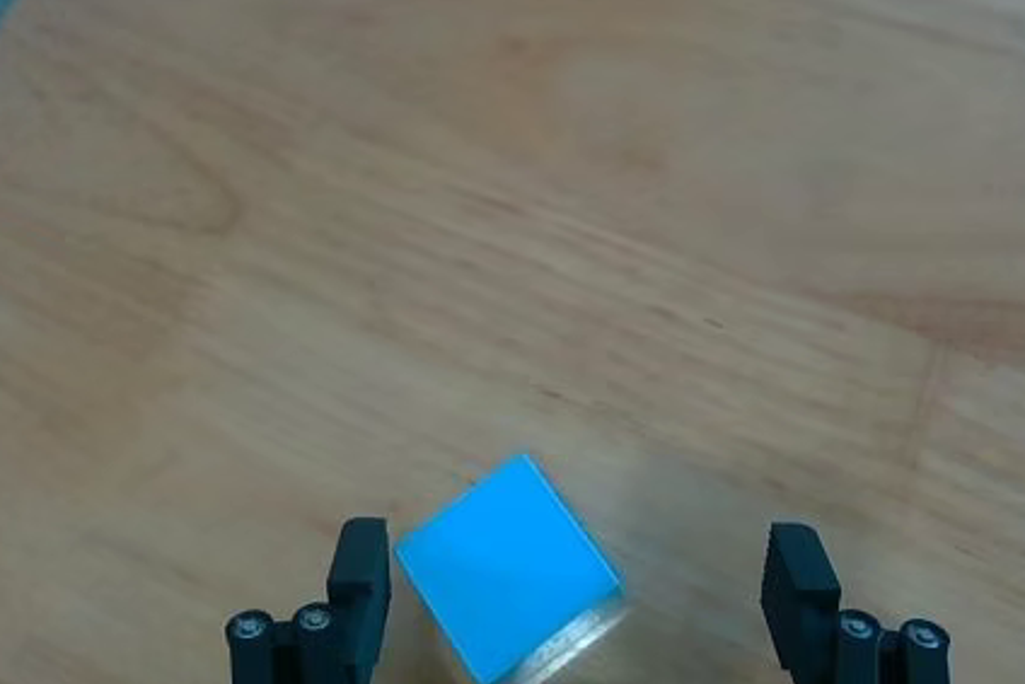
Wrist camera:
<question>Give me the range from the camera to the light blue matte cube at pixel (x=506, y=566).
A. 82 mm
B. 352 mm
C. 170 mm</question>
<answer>C</answer>
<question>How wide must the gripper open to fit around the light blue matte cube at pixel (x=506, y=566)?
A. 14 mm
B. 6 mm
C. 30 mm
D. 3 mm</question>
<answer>C</answer>
